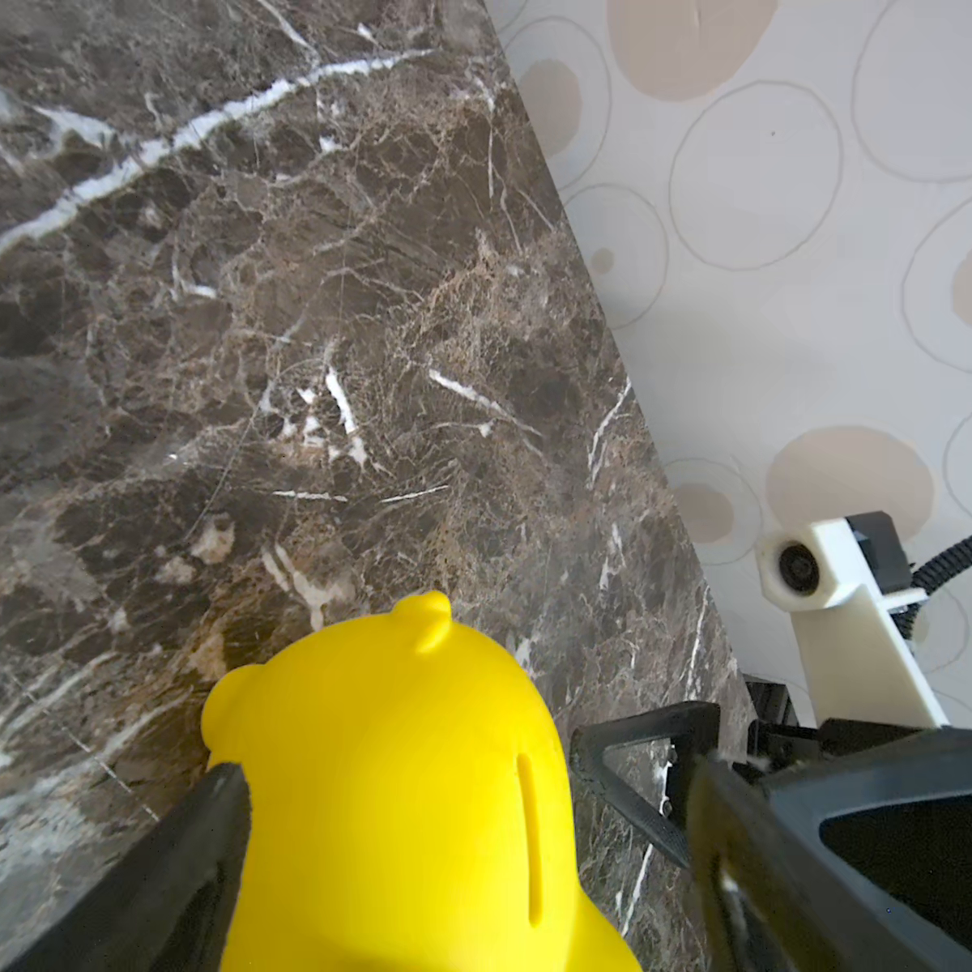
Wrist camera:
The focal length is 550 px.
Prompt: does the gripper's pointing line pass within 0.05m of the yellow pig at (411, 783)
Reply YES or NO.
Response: YES

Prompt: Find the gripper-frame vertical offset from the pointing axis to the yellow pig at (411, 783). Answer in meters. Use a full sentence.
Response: For the arm to point straight at the yellow pig at (411, 783), its up/down shift in the gripper's frame is 0.021m down.

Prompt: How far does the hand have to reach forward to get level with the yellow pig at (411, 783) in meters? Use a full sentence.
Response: In the pointing direction, the distance still to close between the jaws and the yellow pig at (411, 783) is 0.017m.

